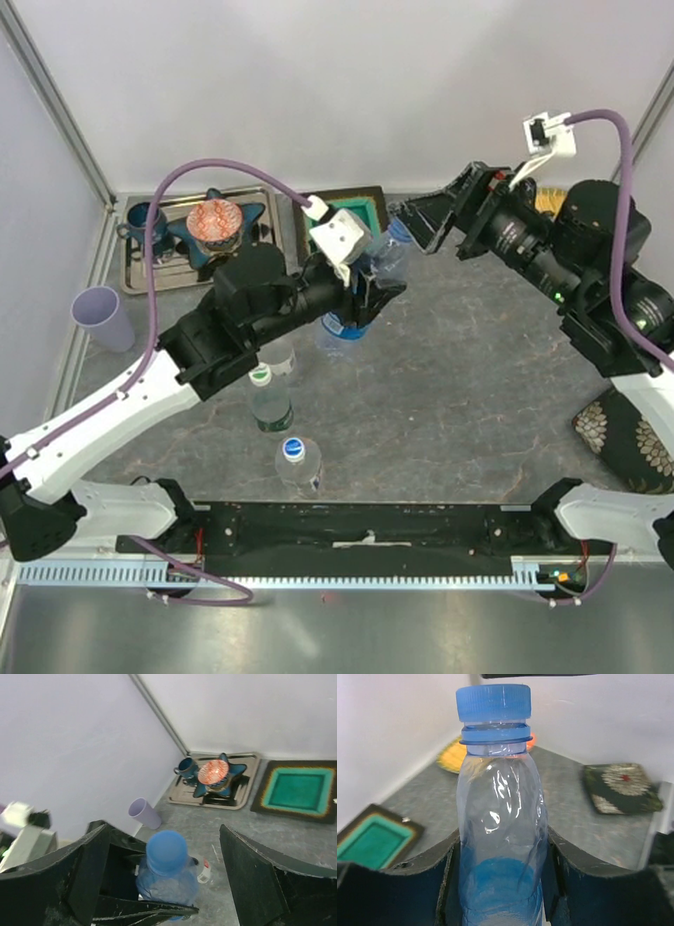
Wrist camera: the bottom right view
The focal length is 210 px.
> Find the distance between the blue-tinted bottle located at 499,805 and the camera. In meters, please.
~0.087m.
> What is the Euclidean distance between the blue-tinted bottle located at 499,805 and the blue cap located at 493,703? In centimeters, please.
~4.0cm.
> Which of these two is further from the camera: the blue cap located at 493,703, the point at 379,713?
The point at 379,713.
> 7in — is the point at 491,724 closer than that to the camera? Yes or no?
Yes.
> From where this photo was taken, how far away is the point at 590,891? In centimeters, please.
~5.4cm.
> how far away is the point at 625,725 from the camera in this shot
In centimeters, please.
~60.3cm.
